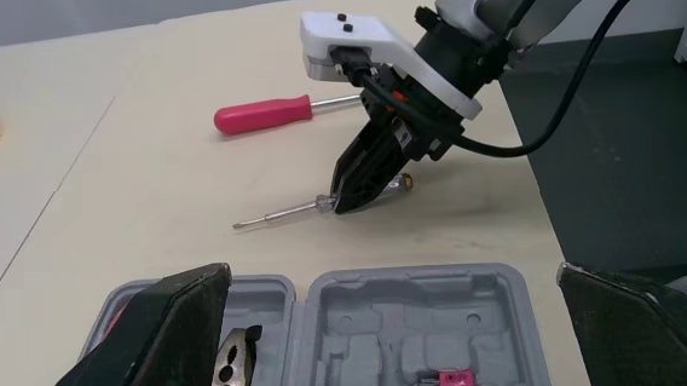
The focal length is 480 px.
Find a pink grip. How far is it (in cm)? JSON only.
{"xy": [252, 116], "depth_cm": 40.6}
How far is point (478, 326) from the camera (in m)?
0.249
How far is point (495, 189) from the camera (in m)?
0.325
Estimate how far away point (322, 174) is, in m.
0.359
